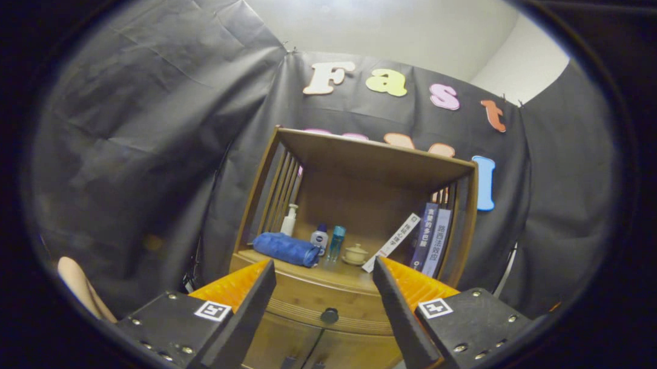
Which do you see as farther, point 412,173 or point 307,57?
point 307,57

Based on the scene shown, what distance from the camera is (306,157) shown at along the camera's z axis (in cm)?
67.1

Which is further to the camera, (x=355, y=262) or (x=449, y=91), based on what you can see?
(x=449, y=91)

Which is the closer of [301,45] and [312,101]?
[312,101]

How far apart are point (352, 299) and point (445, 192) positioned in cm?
47.1

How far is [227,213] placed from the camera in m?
0.753

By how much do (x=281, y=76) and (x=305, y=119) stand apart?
1.466 ft

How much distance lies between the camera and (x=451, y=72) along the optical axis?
1.148m

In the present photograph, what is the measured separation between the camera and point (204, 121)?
0.649 m

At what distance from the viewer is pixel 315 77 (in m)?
1.080

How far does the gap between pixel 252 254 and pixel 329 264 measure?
9.70 inches

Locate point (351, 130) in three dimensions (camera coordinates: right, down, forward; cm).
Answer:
(11.0, -29.3, 91.0)

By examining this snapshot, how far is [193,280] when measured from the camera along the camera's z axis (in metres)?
0.655

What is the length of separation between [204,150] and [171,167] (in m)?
0.180

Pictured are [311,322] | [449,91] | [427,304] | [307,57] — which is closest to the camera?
[427,304]

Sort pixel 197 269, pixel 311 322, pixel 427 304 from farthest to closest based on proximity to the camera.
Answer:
pixel 197 269, pixel 311 322, pixel 427 304

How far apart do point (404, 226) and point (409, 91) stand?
35.73 inches

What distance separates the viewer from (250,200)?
0.446m

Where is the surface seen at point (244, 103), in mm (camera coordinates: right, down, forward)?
(-420, -464, 852)

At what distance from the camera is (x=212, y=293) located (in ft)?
0.263

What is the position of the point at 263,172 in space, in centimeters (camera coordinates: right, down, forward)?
(-16.4, -3.4, 48.0)

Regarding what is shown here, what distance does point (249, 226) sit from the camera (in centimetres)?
45.2

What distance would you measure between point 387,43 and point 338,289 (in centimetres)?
184.4
